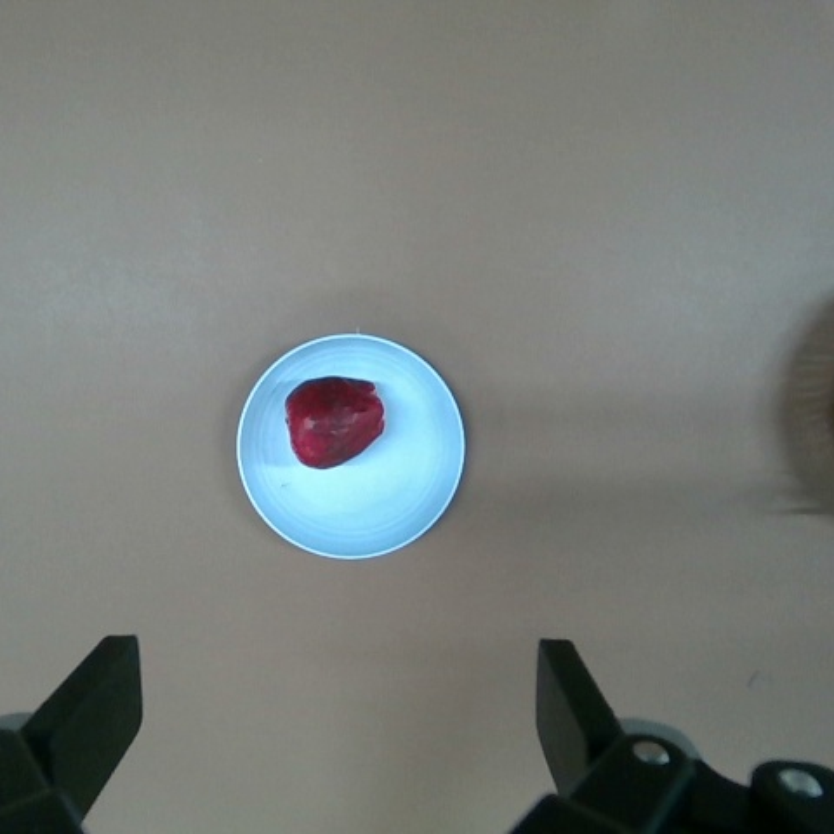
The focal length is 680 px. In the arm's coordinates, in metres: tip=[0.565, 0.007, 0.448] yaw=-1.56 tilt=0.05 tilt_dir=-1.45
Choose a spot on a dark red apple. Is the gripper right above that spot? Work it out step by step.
Dark red apple: pixel (334, 412)
Going straight down, the gripper lands at: (347, 460)
Gap right in the picture ~ -0.009 m
Gap up in the picture ~ 0.041 m
Picture right, in the arm's axes = (cos(yaw), sin(yaw)) = (cos(-1.56), sin(-1.56)) = (0.011, -1.000)
Picture up, in the arm's axes = (-sin(yaw), cos(yaw)) = (1.000, 0.011)
Move = gap right * picture right + gap up * picture up = -0.009 * (0.011, -1.000) + 0.041 * (1.000, 0.011) = (0.041, 0.009) m
New position = tip + move = (0.565, 0.007) + (0.041, 0.009) = (0.606, 0.016) m
Length of the move = sqrt(0.041**2 + 0.009**2) = 0.042 m
Lined up (within 0.02 m)? 0.042 >= 0.02, so no
